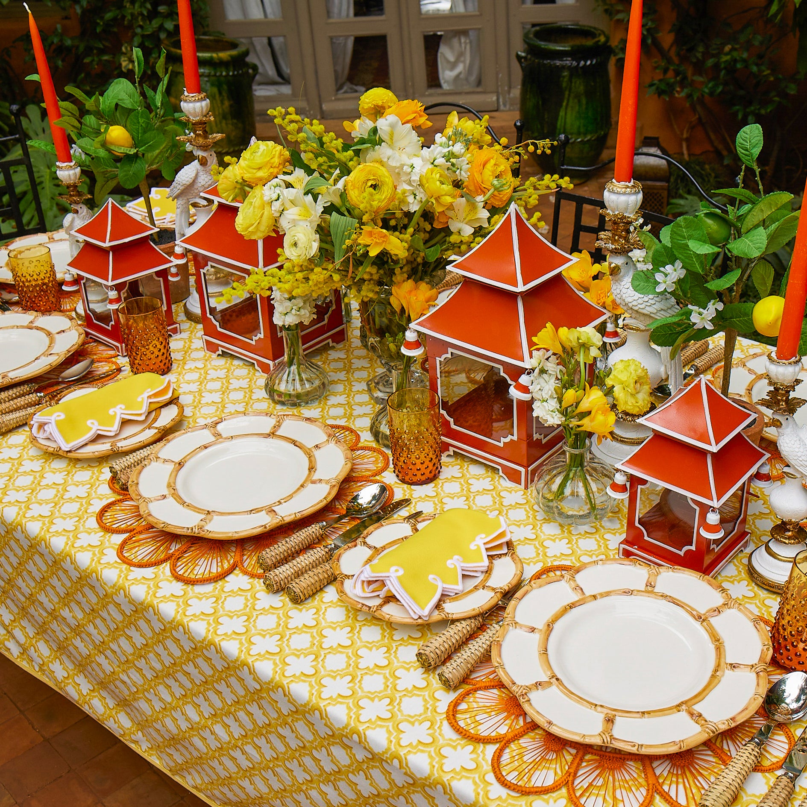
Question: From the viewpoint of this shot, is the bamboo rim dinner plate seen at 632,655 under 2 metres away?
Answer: Yes.

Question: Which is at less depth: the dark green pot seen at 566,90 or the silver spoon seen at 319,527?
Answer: silver spoon

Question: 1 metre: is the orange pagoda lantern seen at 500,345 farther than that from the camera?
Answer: Yes.

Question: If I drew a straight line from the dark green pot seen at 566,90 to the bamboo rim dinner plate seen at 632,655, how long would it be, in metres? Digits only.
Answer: 3.27

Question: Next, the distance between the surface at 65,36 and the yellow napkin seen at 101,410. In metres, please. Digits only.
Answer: 3.16

